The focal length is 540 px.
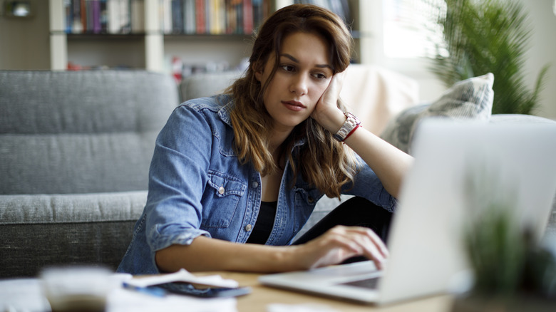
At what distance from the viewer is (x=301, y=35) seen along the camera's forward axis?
50.2 inches

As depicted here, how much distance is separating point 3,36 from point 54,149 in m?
1.68

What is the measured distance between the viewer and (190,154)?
110cm

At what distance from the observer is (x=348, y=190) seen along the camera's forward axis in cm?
138

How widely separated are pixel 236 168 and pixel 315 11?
42 centimetres

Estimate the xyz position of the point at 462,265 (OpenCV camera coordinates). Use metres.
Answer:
(0.21, 0.12, 0.60)

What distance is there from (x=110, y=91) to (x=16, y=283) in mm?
1604

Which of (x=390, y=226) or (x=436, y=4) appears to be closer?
(x=390, y=226)

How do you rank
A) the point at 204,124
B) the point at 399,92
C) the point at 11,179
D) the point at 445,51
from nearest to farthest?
the point at 204,124 < the point at 11,179 < the point at 399,92 < the point at 445,51

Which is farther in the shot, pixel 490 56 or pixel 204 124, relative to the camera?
pixel 490 56

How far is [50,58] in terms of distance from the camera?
3246 mm

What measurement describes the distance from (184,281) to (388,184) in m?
0.69

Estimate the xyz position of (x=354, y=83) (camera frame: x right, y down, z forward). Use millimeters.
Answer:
(353, -333, 2486)

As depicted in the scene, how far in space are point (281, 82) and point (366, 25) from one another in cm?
241

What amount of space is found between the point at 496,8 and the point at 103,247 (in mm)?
2226

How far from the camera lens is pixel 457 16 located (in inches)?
111

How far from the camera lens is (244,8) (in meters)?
3.43

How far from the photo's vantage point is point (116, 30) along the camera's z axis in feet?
10.8

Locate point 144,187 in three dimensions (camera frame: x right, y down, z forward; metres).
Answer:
(-0.54, 0.13, 2.17)

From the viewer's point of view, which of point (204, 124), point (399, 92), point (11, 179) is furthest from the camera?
point (399, 92)

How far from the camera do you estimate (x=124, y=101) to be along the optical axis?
2.24 metres

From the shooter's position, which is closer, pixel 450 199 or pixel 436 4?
pixel 450 199

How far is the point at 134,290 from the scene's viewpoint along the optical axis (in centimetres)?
66
